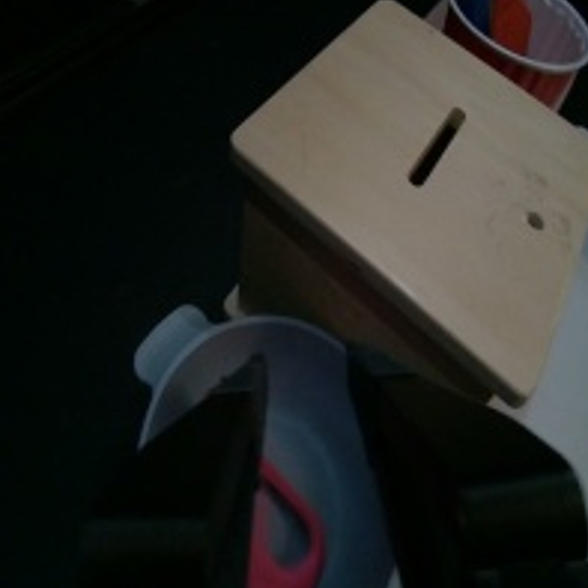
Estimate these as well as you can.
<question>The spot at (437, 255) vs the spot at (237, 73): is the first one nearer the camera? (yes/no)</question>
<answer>yes</answer>
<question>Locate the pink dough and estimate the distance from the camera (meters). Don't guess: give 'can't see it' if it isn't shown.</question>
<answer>can't see it</answer>
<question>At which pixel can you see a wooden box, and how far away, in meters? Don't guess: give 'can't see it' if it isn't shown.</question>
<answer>(410, 183), 0.213 m</answer>
